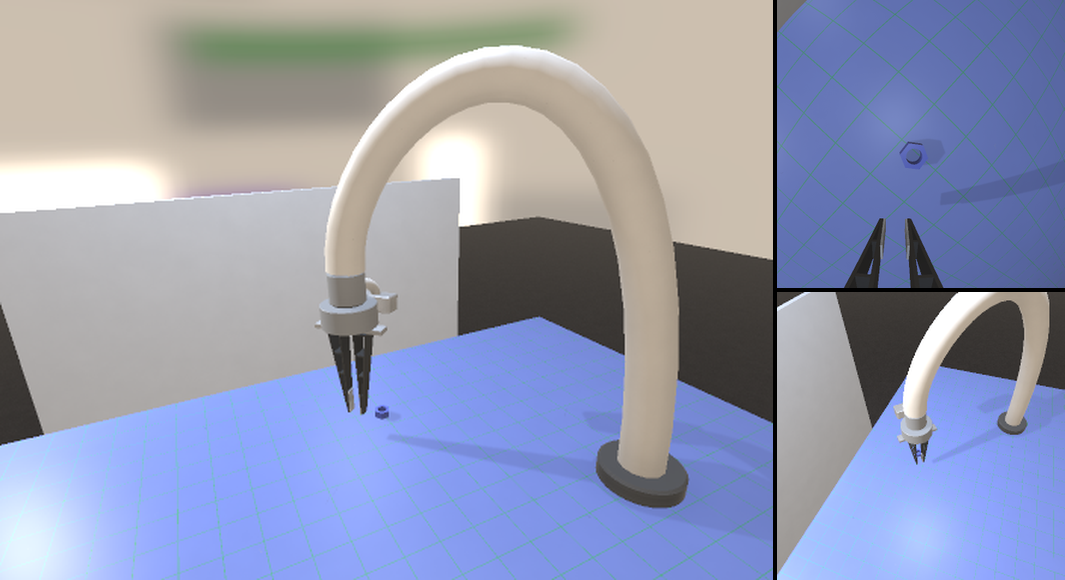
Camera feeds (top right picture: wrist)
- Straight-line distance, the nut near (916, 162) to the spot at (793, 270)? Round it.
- about 21 cm
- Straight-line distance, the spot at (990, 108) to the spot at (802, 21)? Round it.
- about 19 cm
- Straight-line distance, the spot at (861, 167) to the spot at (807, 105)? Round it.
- about 7 cm
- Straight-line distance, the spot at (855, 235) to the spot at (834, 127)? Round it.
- about 10 cm
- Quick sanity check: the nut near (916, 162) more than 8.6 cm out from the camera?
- yes
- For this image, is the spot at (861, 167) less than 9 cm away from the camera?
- no
